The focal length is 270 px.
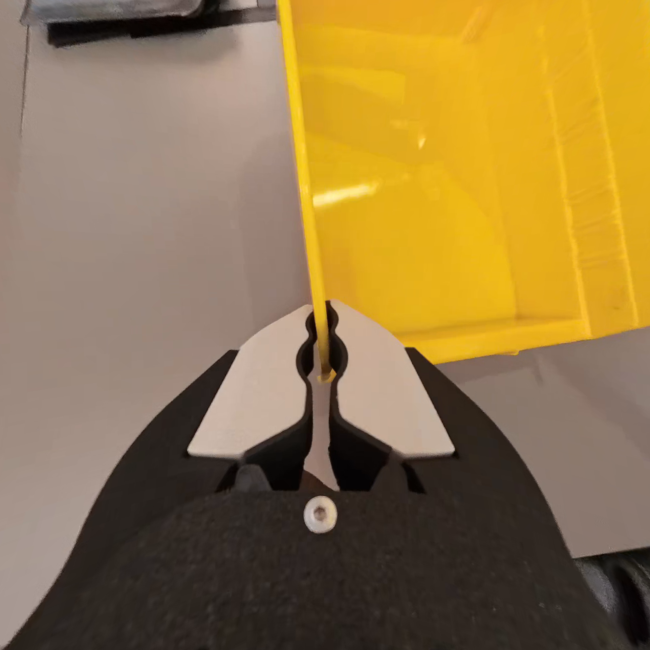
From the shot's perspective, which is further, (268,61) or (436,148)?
(268,61)

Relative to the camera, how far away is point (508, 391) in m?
0.23

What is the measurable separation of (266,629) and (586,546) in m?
0.30

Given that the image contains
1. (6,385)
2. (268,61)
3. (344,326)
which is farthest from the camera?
(268,61)

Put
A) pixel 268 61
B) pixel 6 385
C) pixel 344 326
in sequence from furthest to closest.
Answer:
pixel 268 61 > pixel 6 385 > pixel 344 326

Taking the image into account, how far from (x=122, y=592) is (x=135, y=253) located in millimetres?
293

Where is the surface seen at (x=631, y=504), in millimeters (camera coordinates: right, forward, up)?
(242, 215, -141)

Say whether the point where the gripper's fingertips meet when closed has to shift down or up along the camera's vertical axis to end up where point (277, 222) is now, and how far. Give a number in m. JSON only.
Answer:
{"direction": "up", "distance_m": 0.091}

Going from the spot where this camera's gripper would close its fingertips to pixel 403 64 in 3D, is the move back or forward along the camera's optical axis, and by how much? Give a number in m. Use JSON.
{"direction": "forward", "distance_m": 0.096}

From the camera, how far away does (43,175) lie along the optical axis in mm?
284

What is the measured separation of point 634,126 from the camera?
16.2 centimetres

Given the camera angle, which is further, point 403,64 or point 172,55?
point 172,55

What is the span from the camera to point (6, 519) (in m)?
0.22

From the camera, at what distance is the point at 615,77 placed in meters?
0.17

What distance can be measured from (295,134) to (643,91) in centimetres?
20.8

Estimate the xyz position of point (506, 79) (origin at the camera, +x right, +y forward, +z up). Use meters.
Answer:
(0.150, 0.225, 0.203)

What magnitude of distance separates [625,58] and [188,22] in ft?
1.38

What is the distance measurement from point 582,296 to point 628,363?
0.10m

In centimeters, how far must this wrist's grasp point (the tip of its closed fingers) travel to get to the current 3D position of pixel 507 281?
19.4

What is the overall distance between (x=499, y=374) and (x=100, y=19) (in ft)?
1.79

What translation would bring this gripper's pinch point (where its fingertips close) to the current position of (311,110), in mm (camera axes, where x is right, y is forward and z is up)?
(-10, 82, 168)

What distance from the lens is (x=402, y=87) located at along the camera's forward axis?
23.8cm

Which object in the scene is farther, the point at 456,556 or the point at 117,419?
the point at 117,419

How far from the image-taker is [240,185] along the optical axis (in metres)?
0.28

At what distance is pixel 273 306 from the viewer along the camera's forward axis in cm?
25.2

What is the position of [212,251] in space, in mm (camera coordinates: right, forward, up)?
(-109, 264, 72)

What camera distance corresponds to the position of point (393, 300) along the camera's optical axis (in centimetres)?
22.8
